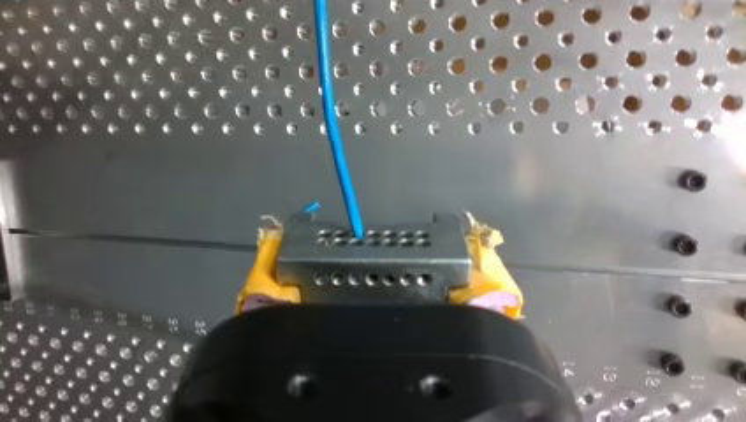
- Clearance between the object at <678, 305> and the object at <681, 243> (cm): 2.1
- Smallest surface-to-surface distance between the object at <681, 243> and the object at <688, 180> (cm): 2.1
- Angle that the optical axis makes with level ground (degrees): 70
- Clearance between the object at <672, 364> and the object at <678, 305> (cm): 1.9
